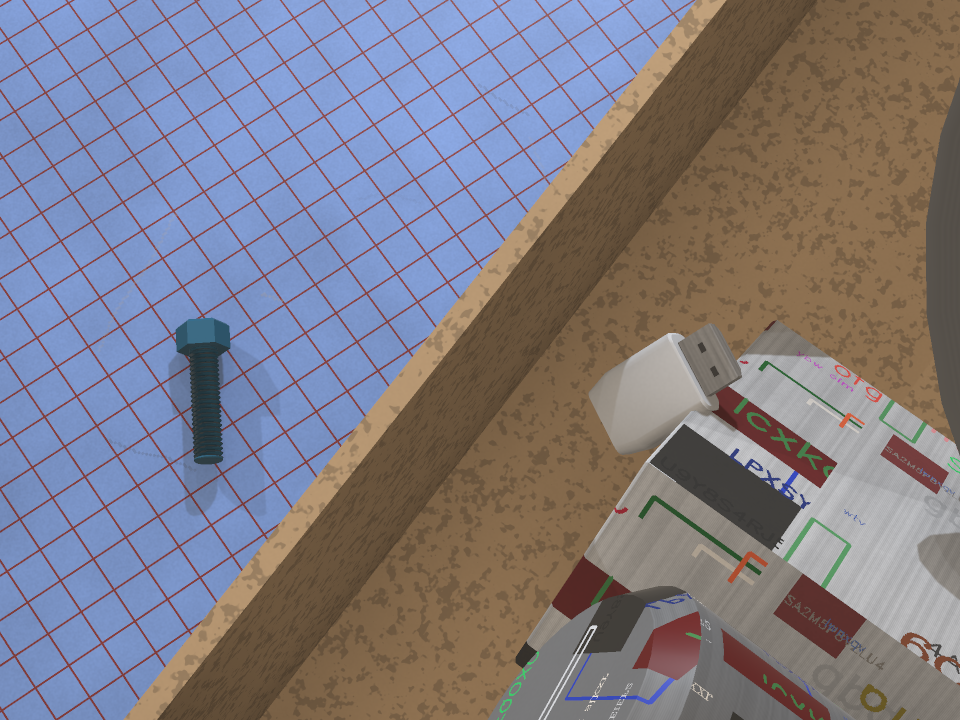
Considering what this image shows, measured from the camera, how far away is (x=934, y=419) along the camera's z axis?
567mm

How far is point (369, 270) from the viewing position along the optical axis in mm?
578

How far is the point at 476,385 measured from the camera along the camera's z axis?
19.90 inches

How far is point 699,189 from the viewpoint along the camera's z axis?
0.585 meters

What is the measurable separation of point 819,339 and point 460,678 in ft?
0.442

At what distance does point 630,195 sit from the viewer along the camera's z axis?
0.529 meters

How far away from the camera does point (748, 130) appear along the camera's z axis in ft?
1.940

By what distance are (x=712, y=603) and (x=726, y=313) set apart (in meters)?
0.142

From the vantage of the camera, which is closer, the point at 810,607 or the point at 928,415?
the point at 810,607

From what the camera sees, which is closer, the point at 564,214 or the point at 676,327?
the point at 564,214

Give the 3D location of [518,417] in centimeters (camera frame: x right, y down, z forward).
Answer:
(1.0, 1.5, 56.4)

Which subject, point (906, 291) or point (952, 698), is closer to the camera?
point (952, 698)

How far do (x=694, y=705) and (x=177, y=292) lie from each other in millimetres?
253

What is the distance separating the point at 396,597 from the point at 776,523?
0.436 ft

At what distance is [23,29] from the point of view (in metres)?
0.597

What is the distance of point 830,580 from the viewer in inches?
17.37

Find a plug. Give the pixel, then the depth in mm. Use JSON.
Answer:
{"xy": [663, 387], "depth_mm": 475}

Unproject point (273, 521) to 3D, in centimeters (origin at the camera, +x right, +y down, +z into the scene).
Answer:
(-5.5, 4.3, 55.6)
